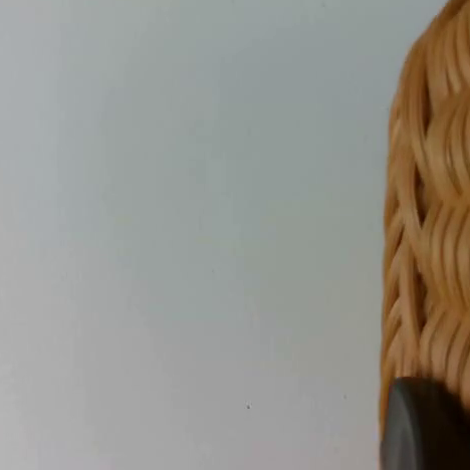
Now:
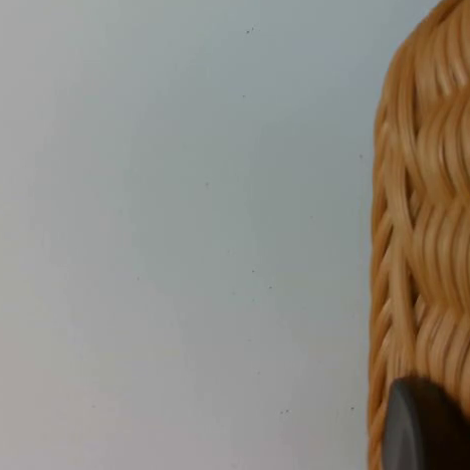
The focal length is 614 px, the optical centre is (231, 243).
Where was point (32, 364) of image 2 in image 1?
[147, 227]
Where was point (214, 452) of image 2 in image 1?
[346, 309]
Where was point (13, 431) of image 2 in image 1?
[137, 293]
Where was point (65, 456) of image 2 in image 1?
[190, 316]
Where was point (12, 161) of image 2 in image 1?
[99, 14]
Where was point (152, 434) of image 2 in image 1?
[276, 292]
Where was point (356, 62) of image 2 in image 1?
out of view
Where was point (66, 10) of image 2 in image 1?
out of view
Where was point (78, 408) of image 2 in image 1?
[198, 269]
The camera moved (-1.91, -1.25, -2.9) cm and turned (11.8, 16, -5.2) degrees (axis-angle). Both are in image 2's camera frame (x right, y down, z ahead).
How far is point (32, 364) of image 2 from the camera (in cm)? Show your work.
In image 1: (147, 227)
Lens distortion: small
Without the rotation = (147, 227) rotated by (-11.8, -16, 5.2) degrees = (-47, 343)
Disparity in x = -47 - 32 = -79 px
Pixels from centre = -47 - 231 = -278 px
Depth = (focal length · move right - pixels from centre · move ahead) / disparity = (614 · (-1.91) - (-278) · (-2.9)) / (-79) = (-1172.74 - 806.2) / (-79) = -1978.94 / (-79) = 25.0 cm
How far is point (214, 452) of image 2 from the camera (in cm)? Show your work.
In image 1: (346, 309)
Lens distortion: small
Without the rotation = (346, 309) rotated by (-11.8, -16, 5.2) degrees = (161, 444)
Disparity in x = 161 - 214 = -53 px
Pixels from centre = 161 - 231 = -70 px
Depth = (focal length · move right - pixels from centre · move ahead) / disparity = (614 · (-1.91) - (-70) · (-2.9)) / (-53) = (-1172.74 - 203) / (-53) = -1375.74 / (-53) = 26.0 cm
